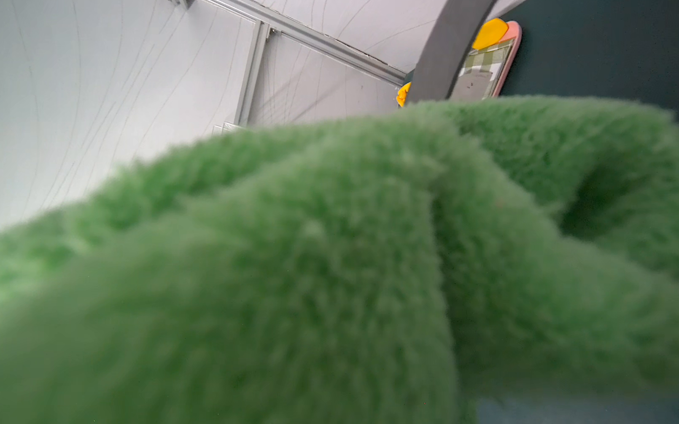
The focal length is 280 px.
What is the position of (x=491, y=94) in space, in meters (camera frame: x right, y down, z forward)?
(0.241, -0.174, 0.451)

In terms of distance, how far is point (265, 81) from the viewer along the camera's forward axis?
2.409ft

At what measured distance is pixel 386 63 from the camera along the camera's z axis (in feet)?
2.621

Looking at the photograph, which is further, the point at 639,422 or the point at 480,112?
the point at 639,422

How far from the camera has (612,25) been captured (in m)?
0.315

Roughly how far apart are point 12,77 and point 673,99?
103.5 centimetres

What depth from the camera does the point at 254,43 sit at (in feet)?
2.281

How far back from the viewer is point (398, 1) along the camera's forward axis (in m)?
0.560

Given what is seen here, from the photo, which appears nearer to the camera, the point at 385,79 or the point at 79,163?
the point at 79,163

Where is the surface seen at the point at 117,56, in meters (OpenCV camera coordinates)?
(-0.484, -0.316, 0.640)

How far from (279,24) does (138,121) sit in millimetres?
389

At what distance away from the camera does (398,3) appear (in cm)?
56.3

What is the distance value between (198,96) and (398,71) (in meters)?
0.530

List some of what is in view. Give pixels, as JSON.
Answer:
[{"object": "rag", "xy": [286, 280]}]

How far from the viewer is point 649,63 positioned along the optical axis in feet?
0.899

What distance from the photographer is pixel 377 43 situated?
71.4 cm

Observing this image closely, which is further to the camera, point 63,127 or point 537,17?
point 63,127

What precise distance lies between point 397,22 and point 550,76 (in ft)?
1.180
